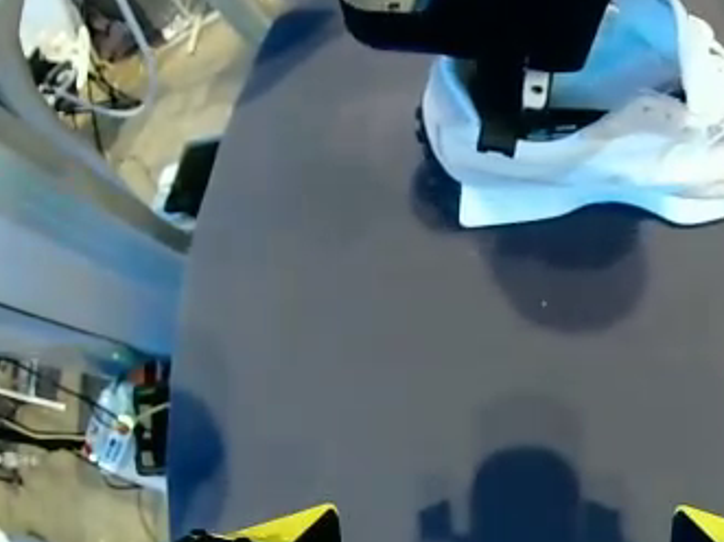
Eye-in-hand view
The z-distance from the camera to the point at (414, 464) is 0.276 meters.
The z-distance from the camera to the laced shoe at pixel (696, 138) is 0.211 meters.
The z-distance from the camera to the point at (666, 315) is 0.247 meters.
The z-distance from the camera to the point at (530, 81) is 0.185 meters.
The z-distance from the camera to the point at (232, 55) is 1.847 meters.
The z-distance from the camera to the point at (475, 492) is 0.256 meters.
